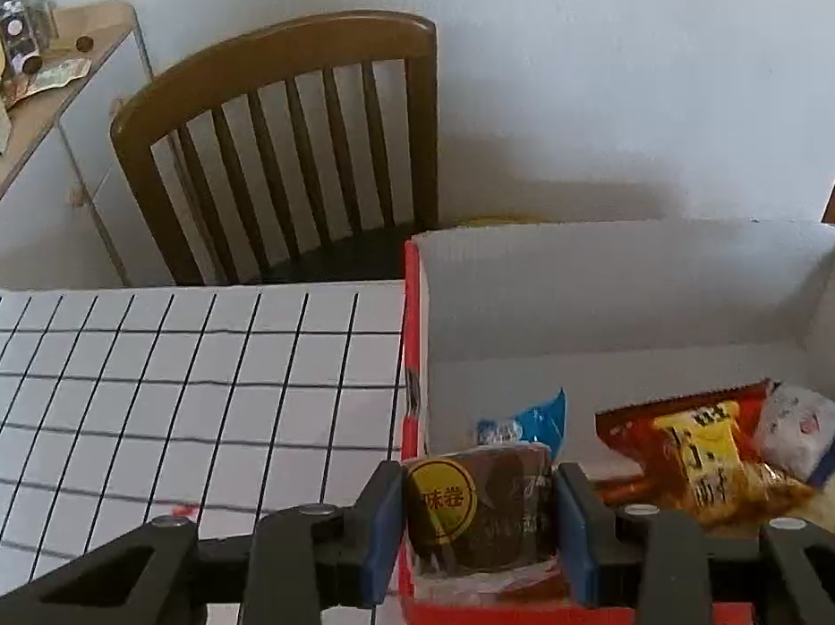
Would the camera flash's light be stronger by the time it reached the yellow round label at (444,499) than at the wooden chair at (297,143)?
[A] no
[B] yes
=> [B] yes
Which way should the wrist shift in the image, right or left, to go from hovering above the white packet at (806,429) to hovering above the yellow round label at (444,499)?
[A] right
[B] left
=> [B] left
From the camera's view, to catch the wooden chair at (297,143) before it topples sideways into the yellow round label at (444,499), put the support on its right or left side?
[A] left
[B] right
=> [B] right
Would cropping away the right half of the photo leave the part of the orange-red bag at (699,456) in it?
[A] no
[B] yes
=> [A] no
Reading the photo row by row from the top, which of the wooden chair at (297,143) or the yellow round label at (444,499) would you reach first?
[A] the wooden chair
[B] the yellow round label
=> [A] the wooden chair
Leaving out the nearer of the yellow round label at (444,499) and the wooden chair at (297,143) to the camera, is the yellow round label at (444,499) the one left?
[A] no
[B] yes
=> [A] no
